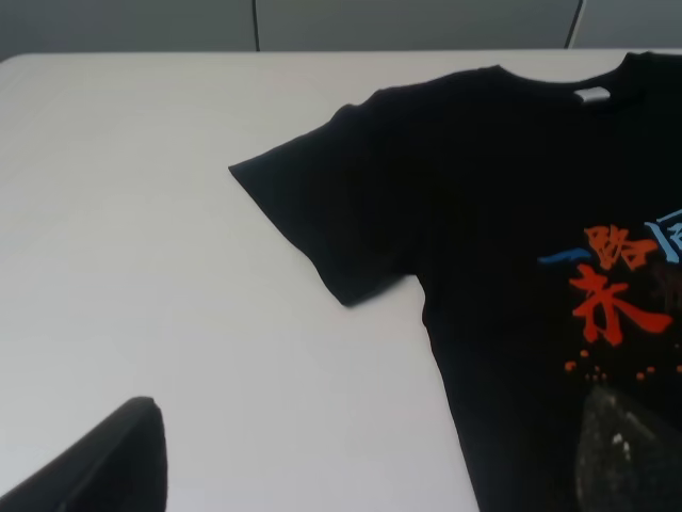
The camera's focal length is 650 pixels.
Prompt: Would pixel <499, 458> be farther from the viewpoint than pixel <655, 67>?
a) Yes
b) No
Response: b

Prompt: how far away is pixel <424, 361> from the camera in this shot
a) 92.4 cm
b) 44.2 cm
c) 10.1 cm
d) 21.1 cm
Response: b

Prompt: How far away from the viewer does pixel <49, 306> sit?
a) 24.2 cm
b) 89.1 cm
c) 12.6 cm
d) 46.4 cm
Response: d

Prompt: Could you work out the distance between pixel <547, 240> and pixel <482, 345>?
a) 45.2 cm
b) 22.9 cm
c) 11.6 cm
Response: c

